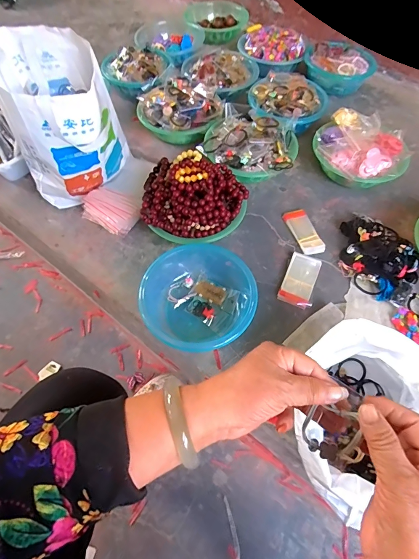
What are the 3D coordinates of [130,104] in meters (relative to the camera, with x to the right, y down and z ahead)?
(-0.247, -0.548, 1.042)

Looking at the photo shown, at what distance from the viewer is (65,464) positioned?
255 mm

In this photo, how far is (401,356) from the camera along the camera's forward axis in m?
0.53

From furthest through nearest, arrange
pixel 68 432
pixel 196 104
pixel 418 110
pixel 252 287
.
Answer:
1. pixel 418 110
2. pixel 196 104
3. pixel 252 287
4. pixel 68 432

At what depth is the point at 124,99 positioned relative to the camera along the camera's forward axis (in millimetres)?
1043

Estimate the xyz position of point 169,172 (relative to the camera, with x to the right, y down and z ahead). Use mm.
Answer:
(-87, -230, 720)

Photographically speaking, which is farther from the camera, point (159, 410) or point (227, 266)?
point (227, 266)

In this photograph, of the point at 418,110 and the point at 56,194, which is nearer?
the point at 56,194

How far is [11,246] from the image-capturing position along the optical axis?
1.03 metres

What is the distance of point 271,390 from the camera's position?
26.8 cm

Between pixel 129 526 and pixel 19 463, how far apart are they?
0.55 m

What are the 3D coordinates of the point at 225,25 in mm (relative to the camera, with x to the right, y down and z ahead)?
(62, -975, 1278)

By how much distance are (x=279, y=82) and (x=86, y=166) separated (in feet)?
2.06

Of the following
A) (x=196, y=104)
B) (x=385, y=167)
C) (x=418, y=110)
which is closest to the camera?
(x=385, y=167)

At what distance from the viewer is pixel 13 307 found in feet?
3.01

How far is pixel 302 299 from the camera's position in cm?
70.4

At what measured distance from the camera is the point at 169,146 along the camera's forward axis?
3.190 feet

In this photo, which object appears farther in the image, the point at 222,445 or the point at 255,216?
the point at 255,216

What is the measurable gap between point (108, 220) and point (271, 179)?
0.44 m

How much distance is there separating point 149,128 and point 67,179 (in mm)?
313

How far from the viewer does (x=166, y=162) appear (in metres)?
0.75

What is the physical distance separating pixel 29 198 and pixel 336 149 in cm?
79.5

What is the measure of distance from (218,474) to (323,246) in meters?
0.56
